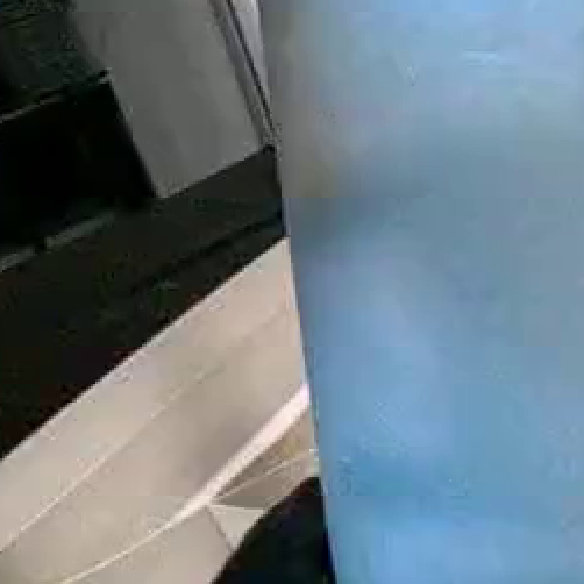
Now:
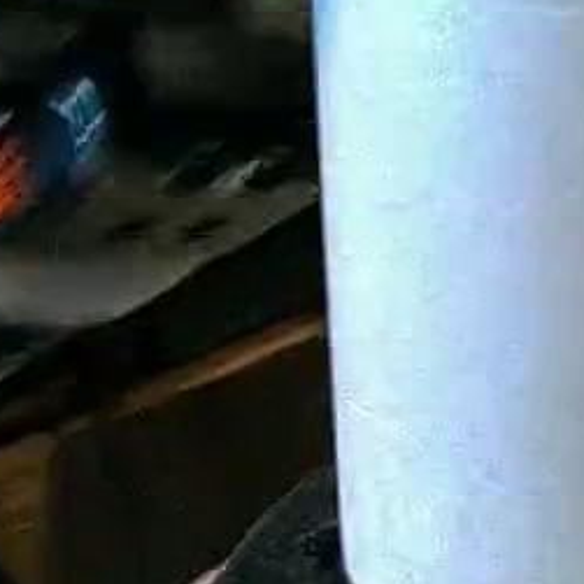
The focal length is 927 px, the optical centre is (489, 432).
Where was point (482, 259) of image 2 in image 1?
moved
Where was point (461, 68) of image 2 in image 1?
moved
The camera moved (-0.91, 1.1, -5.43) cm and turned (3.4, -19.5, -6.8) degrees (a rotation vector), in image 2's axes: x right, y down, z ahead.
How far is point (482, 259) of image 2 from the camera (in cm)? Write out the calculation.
Same point in image 1: it moved, so can't triangulate
Depth by eye ≈ 6.4 cm
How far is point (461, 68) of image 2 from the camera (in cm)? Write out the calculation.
Same point in image 1: it moved, so can't triangulate
Depth by eye ≈ 6.1 cm
